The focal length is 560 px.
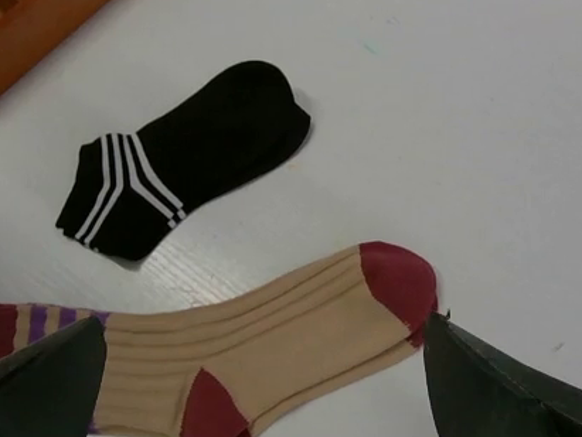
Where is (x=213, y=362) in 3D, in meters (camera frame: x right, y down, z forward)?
(-0.049, 0.091, 0.343)

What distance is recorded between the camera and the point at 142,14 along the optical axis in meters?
0.476

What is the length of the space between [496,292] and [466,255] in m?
0.031

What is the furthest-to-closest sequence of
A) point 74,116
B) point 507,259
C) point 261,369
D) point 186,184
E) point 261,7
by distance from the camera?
point 261,7 > point 74,116 > point 186,184 > point 507,259 > point 261,369

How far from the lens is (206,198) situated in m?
0.399

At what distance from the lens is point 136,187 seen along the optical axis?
0.401 metres

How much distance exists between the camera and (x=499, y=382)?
95 millimetres

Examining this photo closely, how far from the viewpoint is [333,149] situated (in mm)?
414

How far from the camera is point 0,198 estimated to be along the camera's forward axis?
16.15 inches

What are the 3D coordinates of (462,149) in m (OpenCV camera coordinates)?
(0.124, -0.049, 0.409)

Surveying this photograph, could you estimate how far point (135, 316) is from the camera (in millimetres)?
360

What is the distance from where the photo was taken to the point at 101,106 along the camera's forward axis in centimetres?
44.0

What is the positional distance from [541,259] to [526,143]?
8.9 cm

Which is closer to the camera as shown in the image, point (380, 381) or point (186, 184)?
point (380, 381)

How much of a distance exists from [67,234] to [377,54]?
271mm

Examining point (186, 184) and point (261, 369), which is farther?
point (186, 184)

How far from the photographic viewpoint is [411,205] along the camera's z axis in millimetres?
392

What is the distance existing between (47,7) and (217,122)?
164 mm

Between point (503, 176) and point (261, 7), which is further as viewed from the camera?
point (261, 7)

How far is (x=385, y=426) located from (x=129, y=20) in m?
0.379

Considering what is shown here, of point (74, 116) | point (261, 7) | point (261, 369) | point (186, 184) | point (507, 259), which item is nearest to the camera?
point (261, 369)

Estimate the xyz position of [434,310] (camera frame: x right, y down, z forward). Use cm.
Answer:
(9.2, 5.9, 35.5)

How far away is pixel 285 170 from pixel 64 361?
29.9 cm
